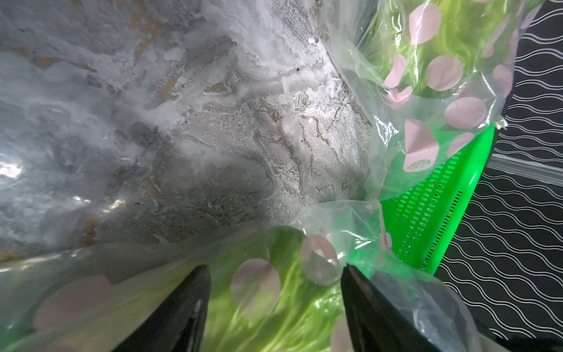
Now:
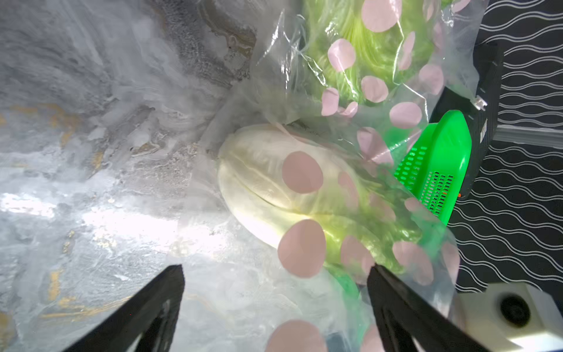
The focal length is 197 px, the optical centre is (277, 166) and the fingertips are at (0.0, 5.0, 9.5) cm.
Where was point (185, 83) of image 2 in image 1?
[270, 25]
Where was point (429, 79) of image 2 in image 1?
[501, 80]
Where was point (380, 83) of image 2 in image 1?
[456, 65]
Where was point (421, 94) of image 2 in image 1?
[493, 92]
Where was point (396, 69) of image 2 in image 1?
[479, 53]
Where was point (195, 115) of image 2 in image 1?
[271, 65]
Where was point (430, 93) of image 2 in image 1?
[499, 95]
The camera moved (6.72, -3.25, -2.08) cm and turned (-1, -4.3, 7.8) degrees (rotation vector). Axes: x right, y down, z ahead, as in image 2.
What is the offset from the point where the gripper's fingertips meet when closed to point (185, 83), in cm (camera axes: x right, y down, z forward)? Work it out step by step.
In image 1: (270, 25)
Lens distortion: small
Corrected for the turn = (270, 25) rotated by (1, 4.3, -7.8) degrees = (265, 22)
Shift in x = 265 - 185 = 80 px
Pixels from centre = 265 - 277 = -12 px
Depth = (focal length * move right - pixels from centre * move ahead) / shift = (197 * 6.72 - (-12) * (-2.08)) / 80 = (1323.84 - 24.96) / 80 = 1298.88 / 80 = 16.2 cm
Right of the camera ≈ -7.5 cm
Down from the camera ≈ -6.4 cm
Offset = (right, down, depth) - fingertips = (-7.5, -6.4, 16.2) - (0.0, 5.0, 9.5) = (-7.5, -11.4, 6.7) cm
Would the fingertips close on that exact spot? no
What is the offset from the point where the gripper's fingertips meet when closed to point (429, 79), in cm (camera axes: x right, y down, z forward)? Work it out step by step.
In image 1: (501, 80)
Lens distortion: small
Corrected for the turn = (501, 80) rotated by (1, 4.3, -7.8) degrees = (525, 34)
Shift in x = 525 - 429 = 96 px
Pixels from centre = 525 - 277 = 248 px
Depth = (focal length * move right - pixels from centre * move ahead) / shift = (197 * 6.72 - 248 * (-2.08)) / 96 = (1323.84 - (-515.84)) / 96 = 1839.68 / 96 = 19.2 cm
Right of the camera ≈ 14.9 cm
Down from the camera ≈ -7.9 cm
Offset = (right, down, depth) - fingertips = (14.9, -7.9, 19.2) - (0.0, 5.0, 9.5) = (14.9, -12.9, 9.7) cm
Would the fingertips close on that exact spot? no
